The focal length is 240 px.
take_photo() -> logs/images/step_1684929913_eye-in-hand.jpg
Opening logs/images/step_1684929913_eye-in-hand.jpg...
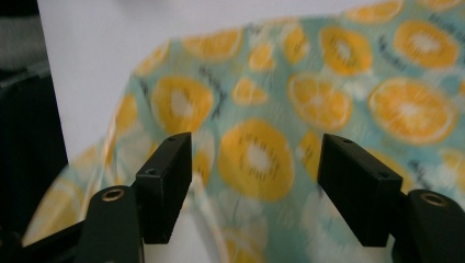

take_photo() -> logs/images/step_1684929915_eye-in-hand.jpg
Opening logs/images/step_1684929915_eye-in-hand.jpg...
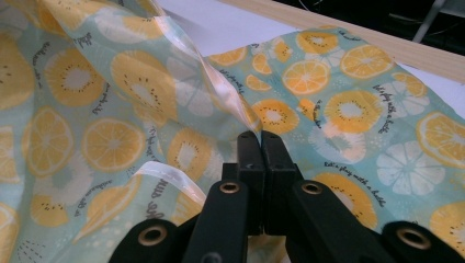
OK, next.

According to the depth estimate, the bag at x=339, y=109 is 8.3 inches from the camera.
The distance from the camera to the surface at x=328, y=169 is 7.2 inches.
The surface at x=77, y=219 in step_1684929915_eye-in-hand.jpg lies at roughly 6.7 inches from the camera.
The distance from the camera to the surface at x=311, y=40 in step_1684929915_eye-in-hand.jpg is 11.2 inches.
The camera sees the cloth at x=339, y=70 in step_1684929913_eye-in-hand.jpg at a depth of 6.9 inches.
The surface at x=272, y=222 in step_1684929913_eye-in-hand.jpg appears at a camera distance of 5.3 inches.
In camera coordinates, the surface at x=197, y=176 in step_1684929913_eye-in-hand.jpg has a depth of 5.8 inches.
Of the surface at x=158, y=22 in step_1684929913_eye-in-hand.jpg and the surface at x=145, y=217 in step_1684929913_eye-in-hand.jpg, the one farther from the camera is the surface at x=158, y=22 in step_1684929913_eye-in-hand.jpg.
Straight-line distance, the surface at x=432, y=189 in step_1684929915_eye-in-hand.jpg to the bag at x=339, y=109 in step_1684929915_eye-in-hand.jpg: 3.5 inches.
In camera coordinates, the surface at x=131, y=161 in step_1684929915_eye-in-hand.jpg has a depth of 7.8 inches.
